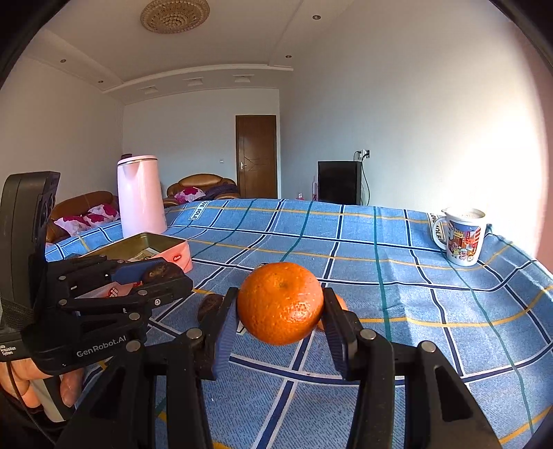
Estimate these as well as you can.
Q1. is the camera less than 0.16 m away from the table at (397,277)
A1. No.

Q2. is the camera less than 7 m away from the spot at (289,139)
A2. Yes.

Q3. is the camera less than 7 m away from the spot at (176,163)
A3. Yes.

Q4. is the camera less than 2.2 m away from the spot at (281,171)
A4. No.

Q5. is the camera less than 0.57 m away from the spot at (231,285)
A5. Yes.

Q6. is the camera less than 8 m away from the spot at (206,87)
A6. Yes.

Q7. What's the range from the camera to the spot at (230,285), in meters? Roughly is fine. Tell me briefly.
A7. The depth is 0.3 m.

